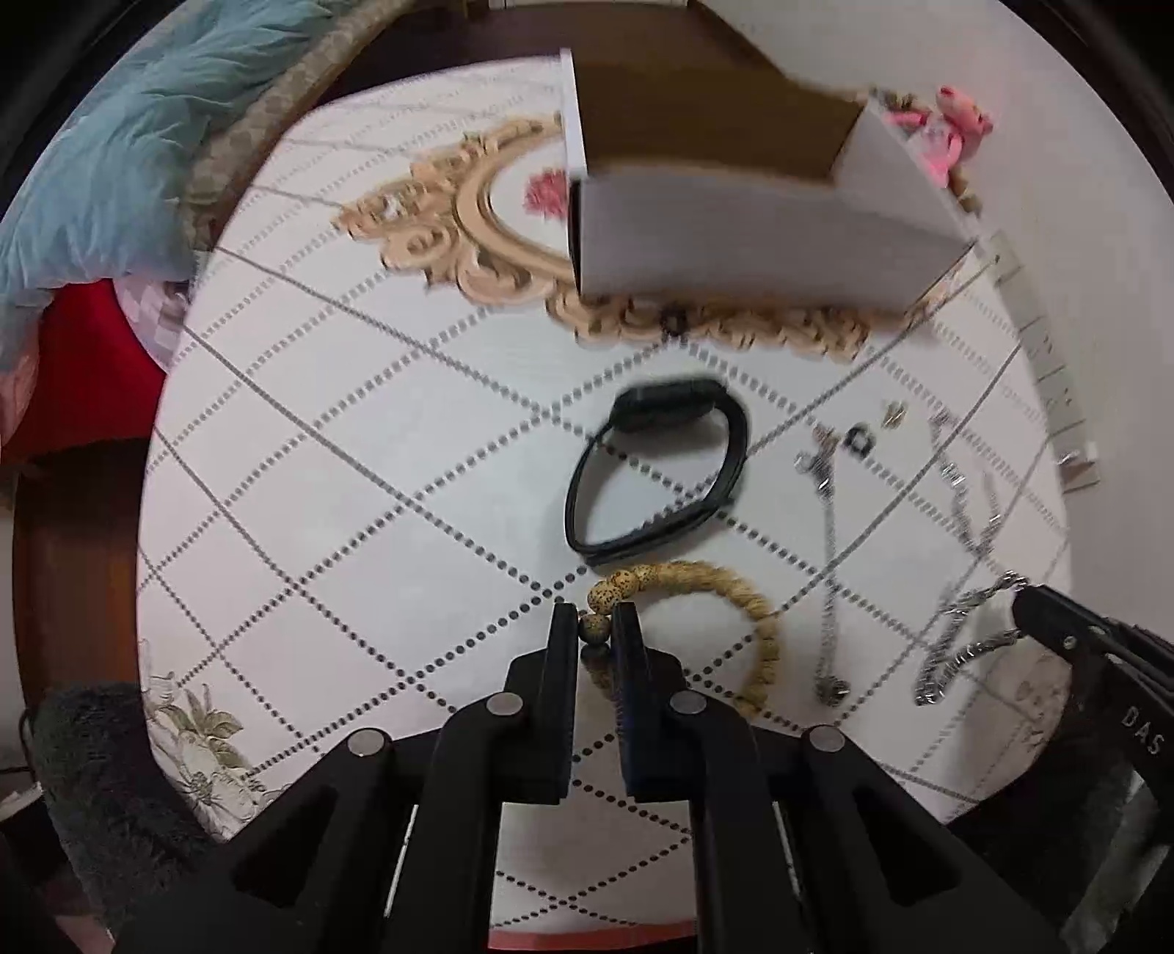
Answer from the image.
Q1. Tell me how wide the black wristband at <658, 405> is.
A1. About 0.053 metres.

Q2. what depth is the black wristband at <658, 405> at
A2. About 0.145 metres.

